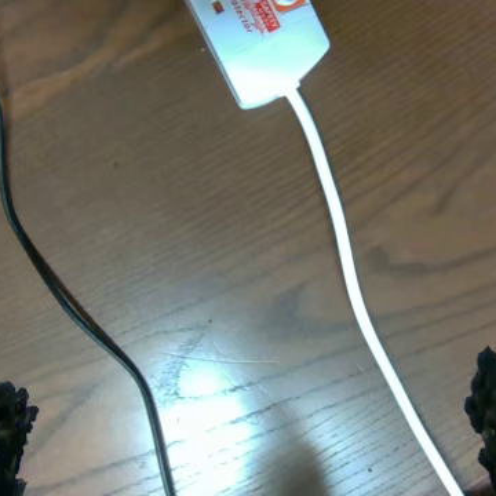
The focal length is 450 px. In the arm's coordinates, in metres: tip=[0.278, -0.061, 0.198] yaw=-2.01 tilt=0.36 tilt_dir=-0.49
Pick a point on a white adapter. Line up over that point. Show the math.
White adapter: at (265, 35)
Where the gripper would land: (226, 275)
Gap right in the image ≈ 0.021 m
Gap up in the image ≈ 0.146 m
Image right, in the arm's axes = (cos(yaw), sin(yaw)) = (cos(-2.01), sin(-2.01)) = (-0.425, -0.905)
Image up, in the arm's axes = (-sin(yaw), cos(yaw)) = (0.905, -0.425)
Move = gap right × image right + gap up × image up = 0.021 × (-0.425, -0.905) + 0.146 × (0.905, -0.425) = (0.123, -0.081) m
Goal = tip + move = (0.278, -0.061) + (0.123, -0.081) = (0.401, -0.142) m
Length of the move = √(0.123² + (-0.081)²) = 0.147 m
Lined up already (within 0.02 m)? 0.147 ≥ 0.02, so no
